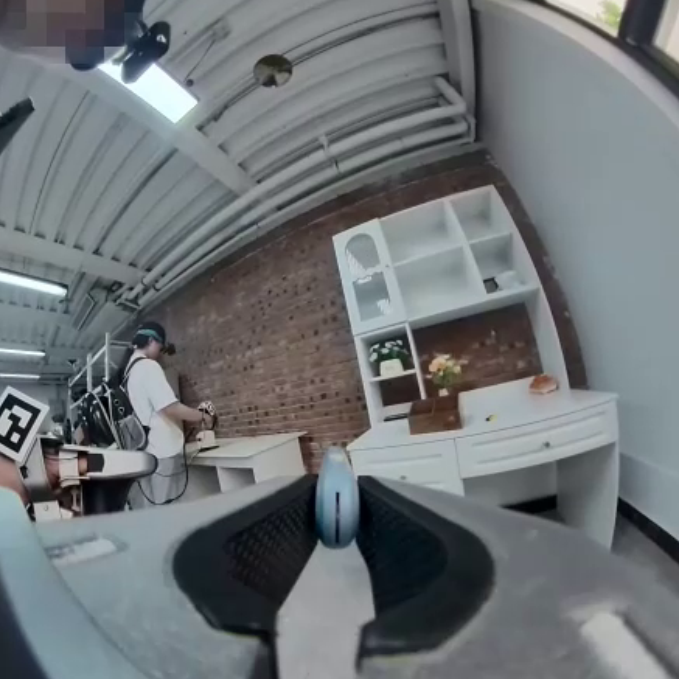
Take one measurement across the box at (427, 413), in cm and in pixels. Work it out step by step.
Actual size ≈ 18.1 cm
Edges: (407, 416), (457, 411)
Size in the image = sqrt((457 - 407)^2 + (416 - 411)^2) = 50 px
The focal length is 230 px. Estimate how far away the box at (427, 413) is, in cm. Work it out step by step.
Distance = focal length * actual size / size in the image = 230 * 18.1 / 50 = 83.3 cm
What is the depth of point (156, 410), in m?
1.16
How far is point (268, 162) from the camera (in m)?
1.63
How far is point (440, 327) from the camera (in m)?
1.39
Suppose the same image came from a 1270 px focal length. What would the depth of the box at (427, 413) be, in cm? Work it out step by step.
Distance = focal length * actual size / size in the image = 1270 * 18.1 / 50 = 459.7 cm
